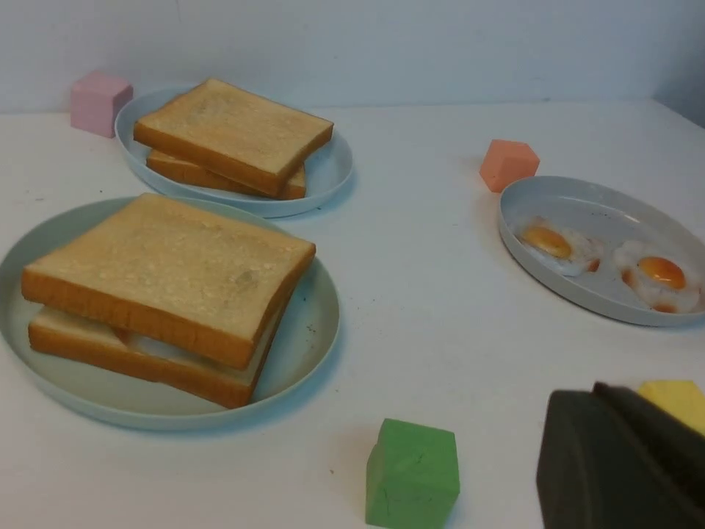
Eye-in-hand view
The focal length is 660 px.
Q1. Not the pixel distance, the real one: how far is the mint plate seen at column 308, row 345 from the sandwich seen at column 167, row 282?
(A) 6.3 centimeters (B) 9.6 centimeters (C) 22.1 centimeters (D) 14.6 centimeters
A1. B

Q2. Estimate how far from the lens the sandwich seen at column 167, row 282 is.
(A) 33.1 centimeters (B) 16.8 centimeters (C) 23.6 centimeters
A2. A

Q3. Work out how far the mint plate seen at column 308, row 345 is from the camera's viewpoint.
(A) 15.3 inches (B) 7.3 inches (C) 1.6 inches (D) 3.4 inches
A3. A

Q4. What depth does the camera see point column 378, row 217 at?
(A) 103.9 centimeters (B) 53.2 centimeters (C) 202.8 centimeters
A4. B

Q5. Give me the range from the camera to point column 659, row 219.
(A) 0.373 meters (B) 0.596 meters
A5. B

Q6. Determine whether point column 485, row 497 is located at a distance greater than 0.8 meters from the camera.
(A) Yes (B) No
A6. B

